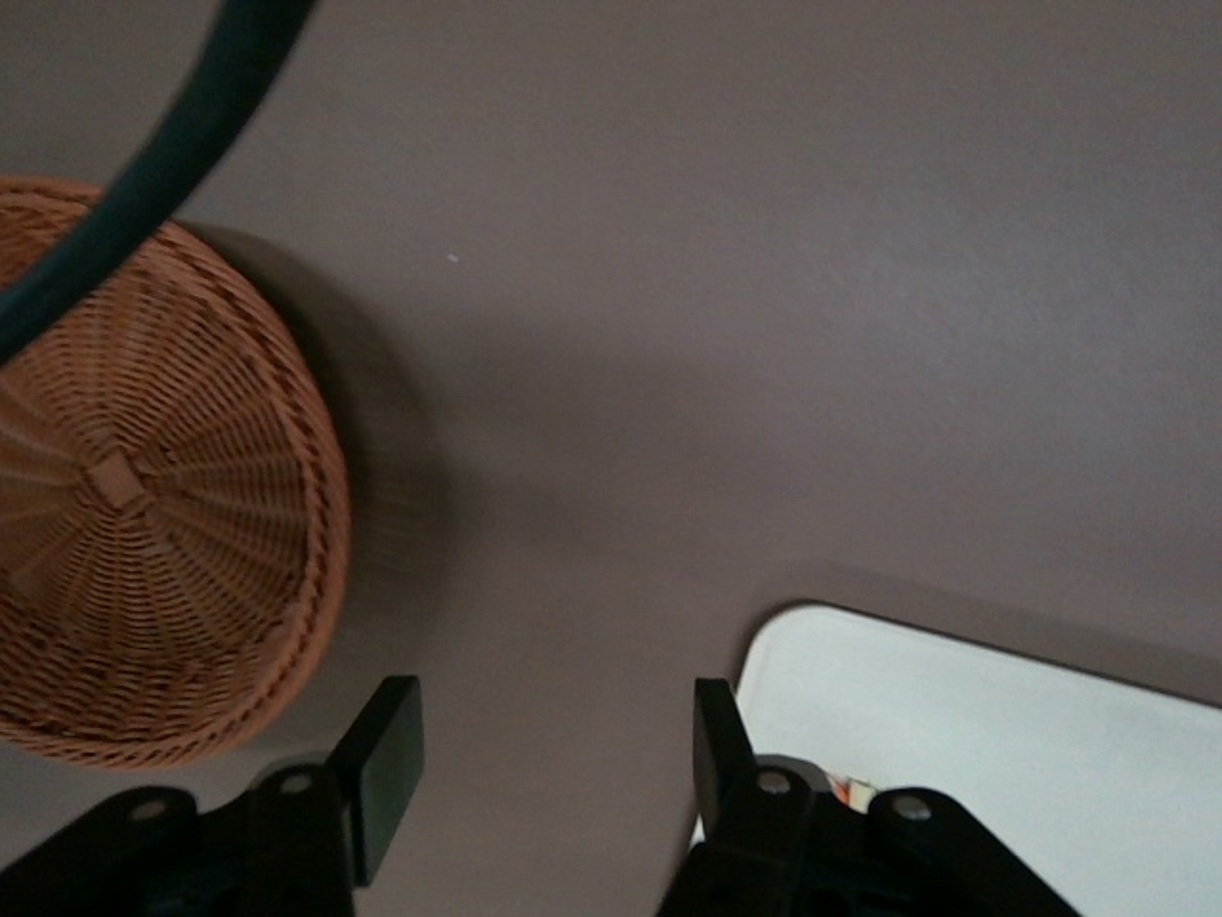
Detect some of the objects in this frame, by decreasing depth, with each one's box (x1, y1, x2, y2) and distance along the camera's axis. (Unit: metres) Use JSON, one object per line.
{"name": "brown wicker basket", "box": [0, 178, 349, 768], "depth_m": 0.390}
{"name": "white tray", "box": [737, 606, 1222, 917], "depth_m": 0.372}

